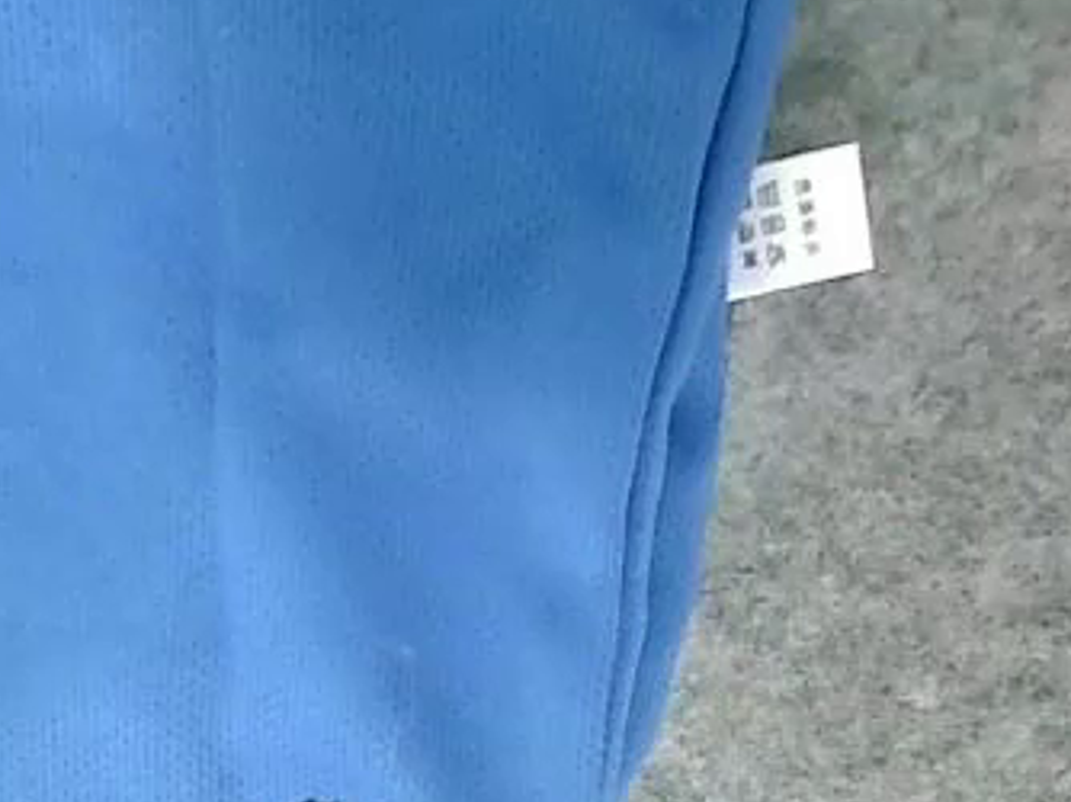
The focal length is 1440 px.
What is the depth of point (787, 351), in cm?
17.7
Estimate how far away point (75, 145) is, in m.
0.154
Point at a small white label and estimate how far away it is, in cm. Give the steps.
Location: (796, 219)
Edge pixels: (778, 158), (808, 282)
Apparent span = sqrt((808 - 778)^2 + (282 - 158)^2) = 128 px
Physical span: about 1.4 cm
Depth = focal length * physical span / apparent span = 1440 * 1.4 / 128 = 15.7 cm
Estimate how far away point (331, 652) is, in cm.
16.7
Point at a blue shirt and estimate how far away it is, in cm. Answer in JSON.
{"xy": [104, 325], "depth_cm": 16.1}
